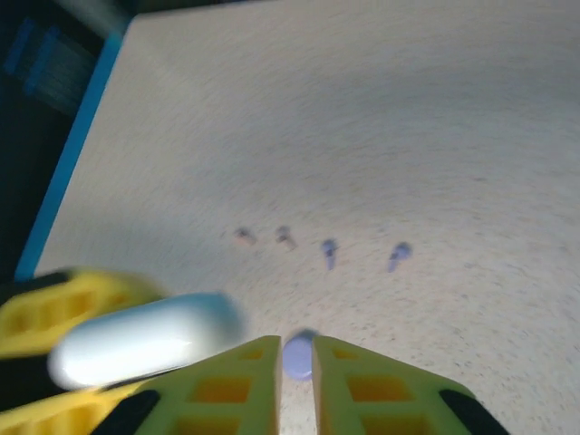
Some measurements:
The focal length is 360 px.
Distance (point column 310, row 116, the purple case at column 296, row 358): 320 mm
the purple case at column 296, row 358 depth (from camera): 400 mm
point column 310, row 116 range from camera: 500 mm
